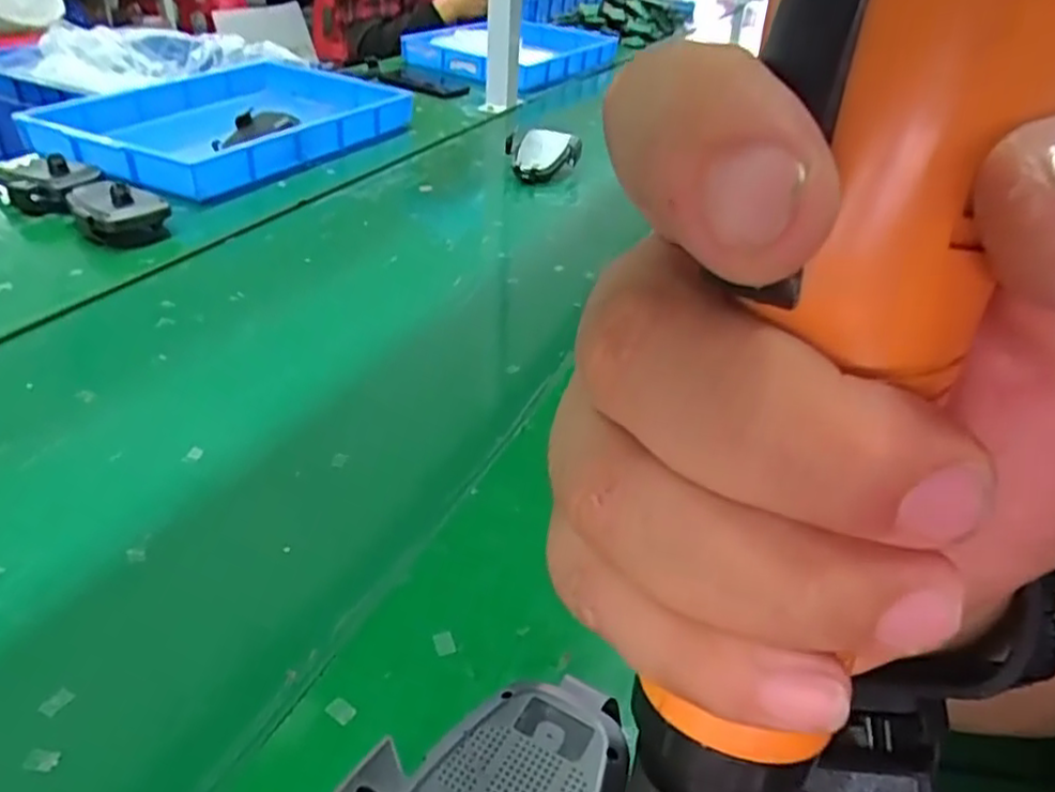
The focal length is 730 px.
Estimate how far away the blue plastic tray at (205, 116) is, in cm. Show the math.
Edge pixels: (70, 160), (406, 91)
Actual span ≈ 43.2 cm
Apparent span = √((406 - 70)² + (160 - 91)²) = 343 px
Distance from the camera = focal length · actual span / apparent span = 730 · 43.2 / 343 = 91.9 cm
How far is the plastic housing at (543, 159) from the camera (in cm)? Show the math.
Edge pixels: (505, 153), (581, 153)
Actual span ≈ 9.4 cm
Apparent span = 581 - 505 = 76 px
Distance from the camera = focal length · actual span / apparent span = 730 · 9.4 / 76 = 90.3 cm
